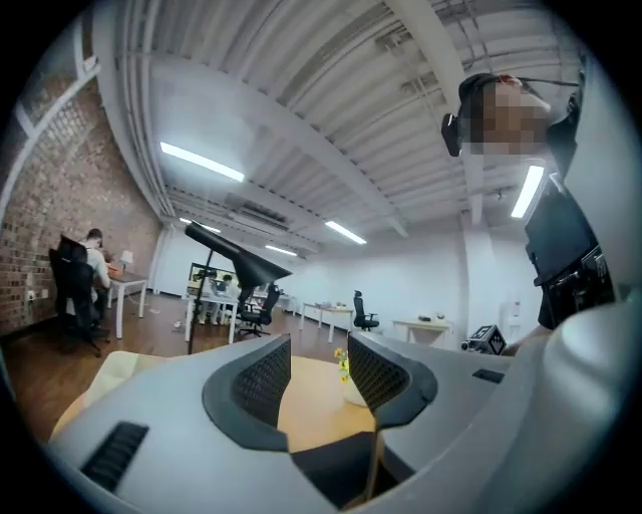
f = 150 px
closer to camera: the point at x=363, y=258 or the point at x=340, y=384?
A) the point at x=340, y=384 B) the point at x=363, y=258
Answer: A
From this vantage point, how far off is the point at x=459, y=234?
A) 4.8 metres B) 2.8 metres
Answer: B
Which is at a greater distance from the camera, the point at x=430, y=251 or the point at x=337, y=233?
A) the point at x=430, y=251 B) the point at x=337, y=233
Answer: B
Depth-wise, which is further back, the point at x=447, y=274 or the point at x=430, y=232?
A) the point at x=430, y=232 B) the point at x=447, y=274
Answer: A
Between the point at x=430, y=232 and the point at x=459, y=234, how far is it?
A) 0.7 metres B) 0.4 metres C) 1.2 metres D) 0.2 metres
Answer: A
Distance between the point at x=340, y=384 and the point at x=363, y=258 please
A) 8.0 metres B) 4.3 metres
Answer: B
